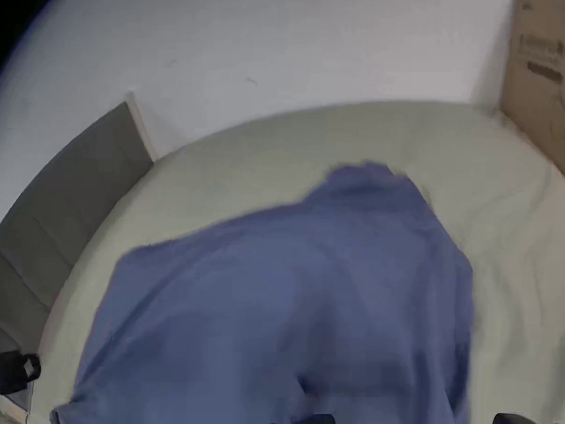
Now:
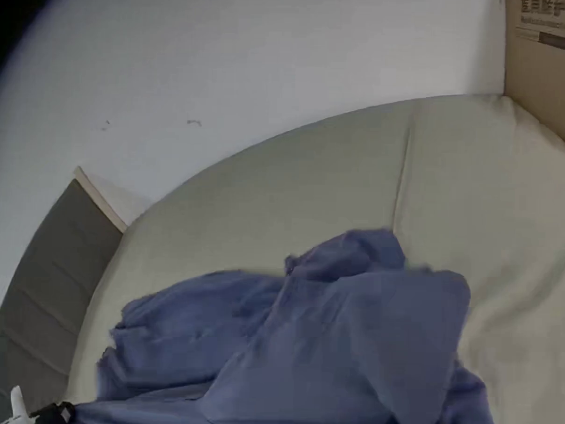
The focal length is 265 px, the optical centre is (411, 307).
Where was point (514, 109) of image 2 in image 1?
[502, 118]
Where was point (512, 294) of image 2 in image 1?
[471, 197]
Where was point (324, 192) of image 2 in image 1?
[354, 141]
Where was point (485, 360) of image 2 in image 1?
[449, 219]
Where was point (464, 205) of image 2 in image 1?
[449, 158]
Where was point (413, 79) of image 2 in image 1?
[429, 85]
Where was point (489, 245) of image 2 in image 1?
[461, 176]
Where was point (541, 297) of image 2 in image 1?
[489, 201]
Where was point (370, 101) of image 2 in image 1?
[393, 96]
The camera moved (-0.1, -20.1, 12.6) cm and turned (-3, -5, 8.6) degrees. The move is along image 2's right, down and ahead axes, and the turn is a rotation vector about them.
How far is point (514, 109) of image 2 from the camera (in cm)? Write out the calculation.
Same point in image 1: (502, 118)
Lens distortion: too large to triangulate
Estimated depth ≈ 50.6 cm
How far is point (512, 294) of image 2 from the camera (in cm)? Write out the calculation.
Same point in image 1: (471, 197)
Lens distortion: too large to triangulate
Estimated depth ≈ 25.7 cm
